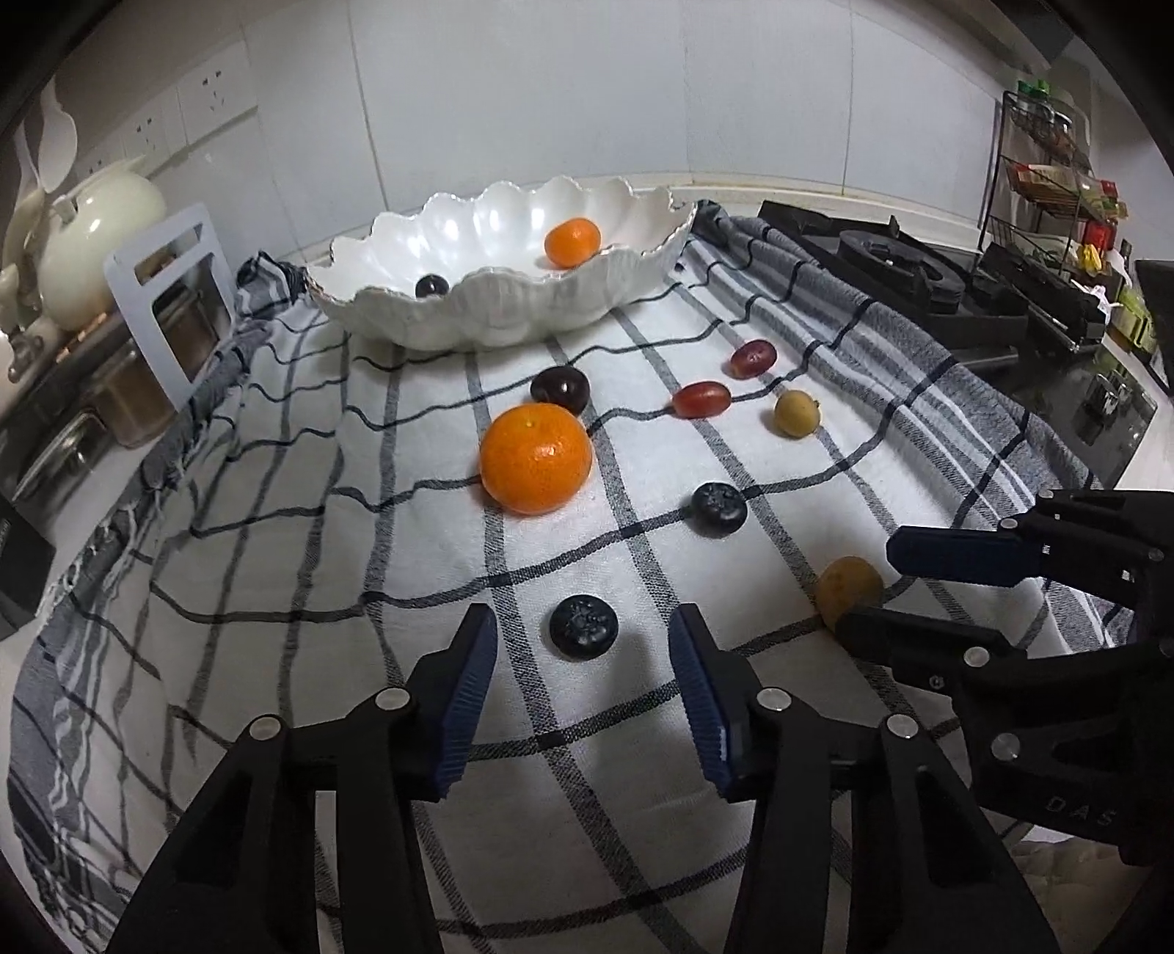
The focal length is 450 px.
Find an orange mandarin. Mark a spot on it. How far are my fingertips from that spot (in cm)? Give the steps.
Where the fingertips would meet: pixel (580, 615), depth ≈ 13.1 cm
Orange mandarin: pixel (536, 459), depth ≈ 16.5 cm
Forward = object depth − fingertip depth = 16.5 − 13.1 = 3.4 cm
Right of the fingertips ≈ -1.6 cm
Down from the fingertips ≈ -4.9 cm
Distance = √(forward² + right² + down²) = √(3.4² + (-1.6)² + (-4.9)²) = 6.2 cm
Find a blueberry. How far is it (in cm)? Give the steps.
Pixel: (584, 624)
Edges: (560, 603), (607, 650)
Size in the image = √((607 − 560)² + (650 − 603)²) = 66 px
Actual size ≈ 2.2 cm
Depth = focal length × actual size / size in the image = 450 × 2.2 / 66 = 15.0 cm
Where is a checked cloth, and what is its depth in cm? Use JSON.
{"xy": [294, 558], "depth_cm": 17.7}
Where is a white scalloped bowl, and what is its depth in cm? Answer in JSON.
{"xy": [507, 309], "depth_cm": 21.1}
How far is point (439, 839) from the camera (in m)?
0.10
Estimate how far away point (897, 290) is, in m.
0.25
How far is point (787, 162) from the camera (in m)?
0.41
